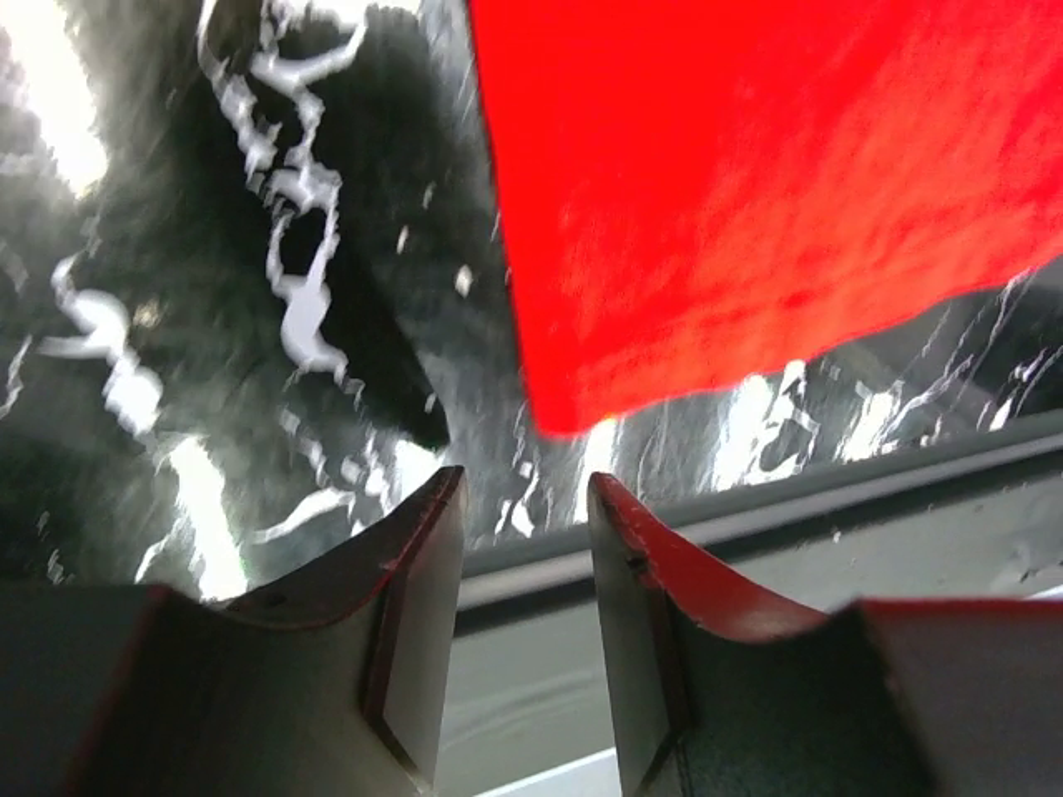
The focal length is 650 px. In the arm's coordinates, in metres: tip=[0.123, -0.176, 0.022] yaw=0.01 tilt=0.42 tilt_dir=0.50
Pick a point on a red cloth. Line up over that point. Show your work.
Red cloth: pixel (743, 186)
Spot straight below the gripper: (504, 447)
Gap right in the image ≈ 0.053 m
Gap up in the image ≈ 0.060 m
Image right, in the arm's axes = (cos(yaw), sin(yaw)) = (cos(0.01), sin(0.01)) = (1.000, 0.010)
Image up, in the arm's axes = (-sin(yaw), cos(yaw)) = (-0.010, 1.000)
Move = gap right * image right + gap up * image up = 0.053 * (1.000, 0.010) + 0.060 * (-0.010, 1.000) = (0.052, 0.061) m
Target = tip + move = (0.123, -0.176) + (0.052, 0.061) = (0.175, -0.115) m
Length of the move = sqrt(0.052^2 + 0.061^2) = 0.080 m
Lined up before moving (within 0.02 m)? 0.080 >= 0.02, so no
